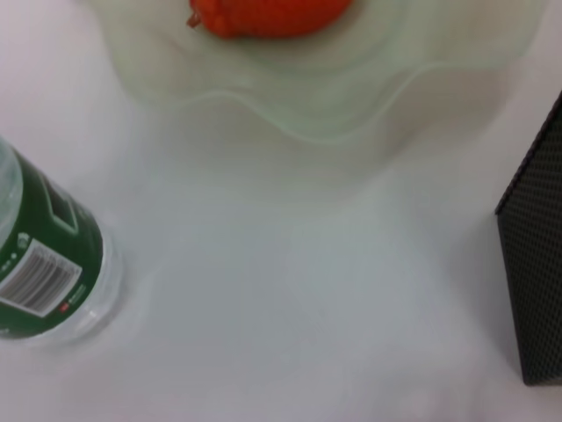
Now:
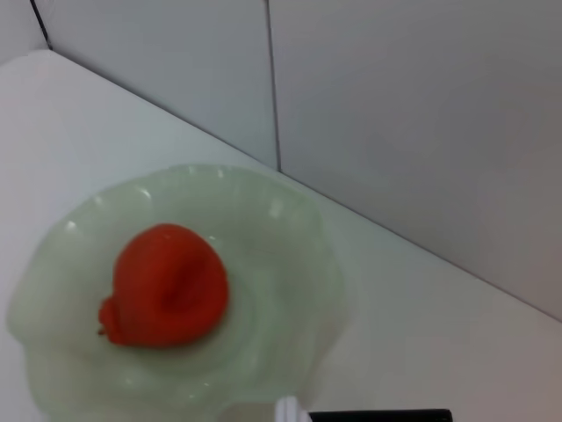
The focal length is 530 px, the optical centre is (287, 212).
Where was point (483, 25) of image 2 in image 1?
out of view
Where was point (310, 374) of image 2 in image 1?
[496, 63]
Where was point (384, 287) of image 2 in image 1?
out of view
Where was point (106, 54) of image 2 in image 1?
out of view
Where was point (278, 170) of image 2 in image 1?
out of view
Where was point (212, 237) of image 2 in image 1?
out of view
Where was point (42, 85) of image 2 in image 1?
out of view
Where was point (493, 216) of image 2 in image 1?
out of view
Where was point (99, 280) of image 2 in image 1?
out of view
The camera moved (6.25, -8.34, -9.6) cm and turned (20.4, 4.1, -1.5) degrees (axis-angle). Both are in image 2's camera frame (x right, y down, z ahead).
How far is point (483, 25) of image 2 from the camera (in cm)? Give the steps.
Same point in image 1: out of view, so can't triangulate
Estimated depth ~ 28.5 cm
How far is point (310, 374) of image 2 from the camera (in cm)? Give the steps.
Same point in image 1: (496, 63)
Lens distortion: small
Corrected for the turn = (496, 63) rotated by (-20.4, -4.1, 1.5) degrees = (448, 262)
Disparity in x = 448 - 310 = 138 px
Pixels from centre = 448 - 287 = 161 px
Depth = (focal length * move right - pixels from centre * move ahead) / disparity = (530 * 6.25 - 161 * (-9.6)) / 138 = (3312.5 - (-1545.6)) / 138 = 4858.1 / 138 = 35.2 cm
